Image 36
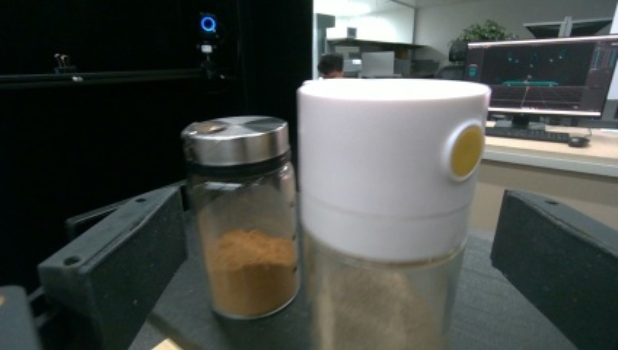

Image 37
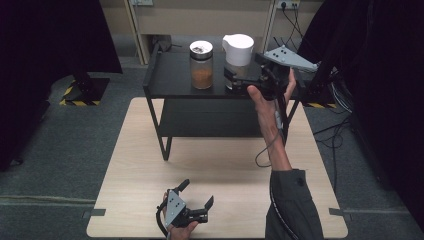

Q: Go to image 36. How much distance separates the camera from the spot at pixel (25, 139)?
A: It's 1.00 meters away.
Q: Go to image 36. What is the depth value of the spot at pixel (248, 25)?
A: Somewhere near 1.42 meters.
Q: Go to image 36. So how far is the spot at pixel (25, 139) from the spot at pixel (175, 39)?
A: Around 0.66 meters.
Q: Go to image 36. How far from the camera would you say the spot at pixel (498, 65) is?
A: 1.62 meters or so.
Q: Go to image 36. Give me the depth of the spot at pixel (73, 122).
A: Roughly 1.10 meters.
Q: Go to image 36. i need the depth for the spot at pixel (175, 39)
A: Estimated at 1.33 meters.
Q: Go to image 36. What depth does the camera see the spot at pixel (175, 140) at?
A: 1.43 meters from the camera.
